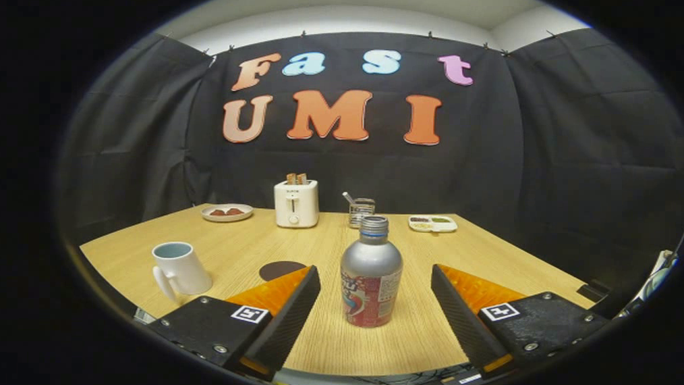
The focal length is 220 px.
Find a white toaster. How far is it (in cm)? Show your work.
Position in the image: (296, 203)
Edge pixels: (275, 205), (318, 203)
Apparent size = √((318 − 275)² + (205 − 203)²) = 43 px
Actual size ≈ 13.2 cm
Distance from the camera = focal length × actual size ÷ apparent size = 220 × 13.2 ÷ 43 = 67.5 cm
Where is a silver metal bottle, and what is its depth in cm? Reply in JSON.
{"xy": [371, 273], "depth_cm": 20.1}
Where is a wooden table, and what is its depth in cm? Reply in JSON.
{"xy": [417, 340], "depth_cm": 19.4}
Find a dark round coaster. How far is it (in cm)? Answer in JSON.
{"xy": [280, 269], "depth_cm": 37.7}
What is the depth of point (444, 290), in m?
0.113
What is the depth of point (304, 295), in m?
0.109
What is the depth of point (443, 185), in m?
0.890
